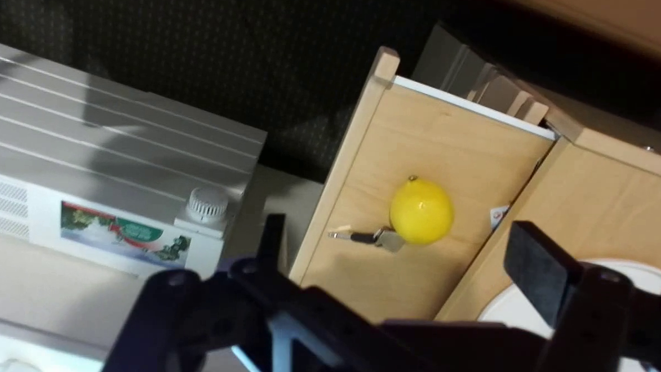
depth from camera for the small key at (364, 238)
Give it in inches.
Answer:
Roughly 20 inches.
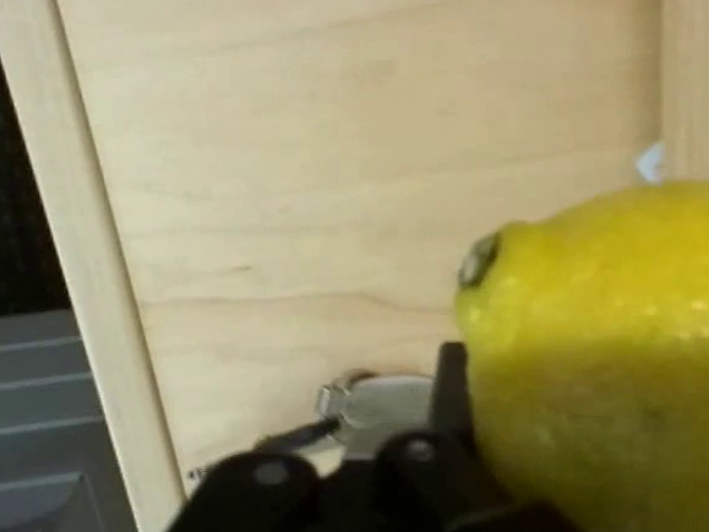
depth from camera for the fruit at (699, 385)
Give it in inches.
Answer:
Roughly 5 inches.
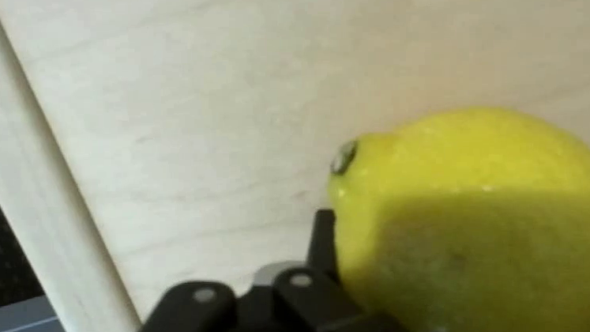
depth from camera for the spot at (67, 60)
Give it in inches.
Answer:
Roughly 6 inches.
